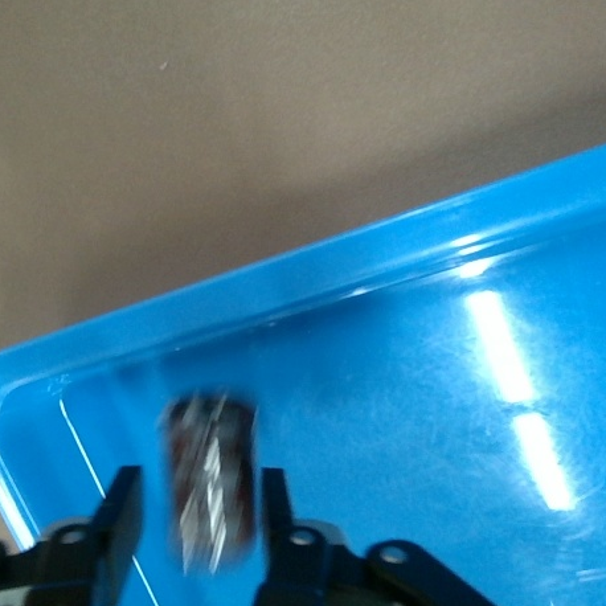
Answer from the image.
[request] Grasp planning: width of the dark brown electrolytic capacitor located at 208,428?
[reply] ~1.0 inches
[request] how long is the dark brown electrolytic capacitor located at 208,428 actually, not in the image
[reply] ~2.0 inches
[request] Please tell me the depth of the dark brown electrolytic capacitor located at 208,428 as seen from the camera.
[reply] ~5.9 inches
